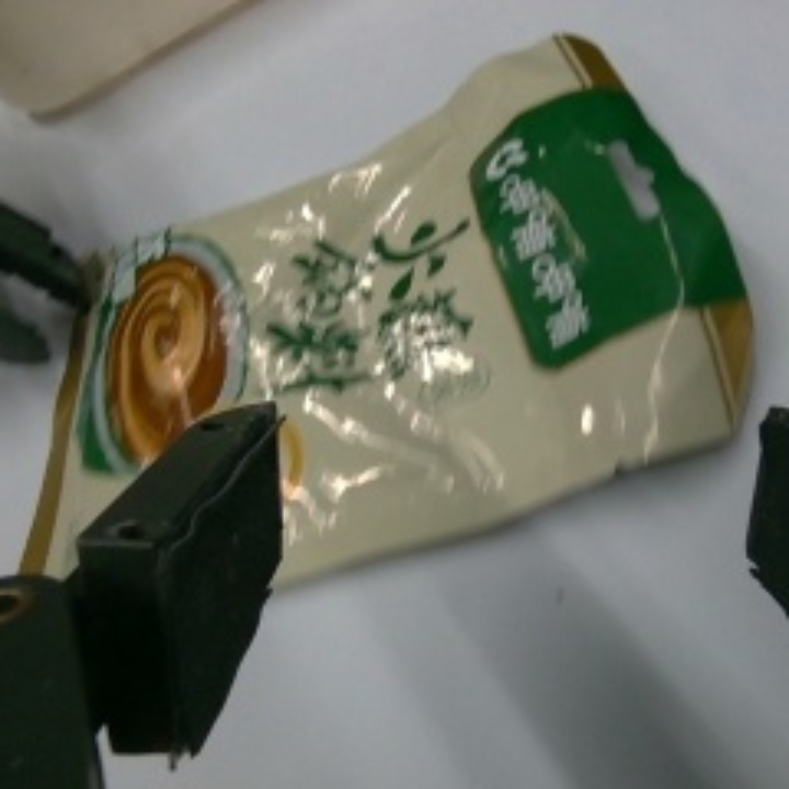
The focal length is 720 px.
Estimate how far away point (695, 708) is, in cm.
12.6
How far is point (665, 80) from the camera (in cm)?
21.1
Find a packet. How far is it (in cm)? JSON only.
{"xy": [475, 300], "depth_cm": 17.1}
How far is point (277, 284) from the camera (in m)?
0.181
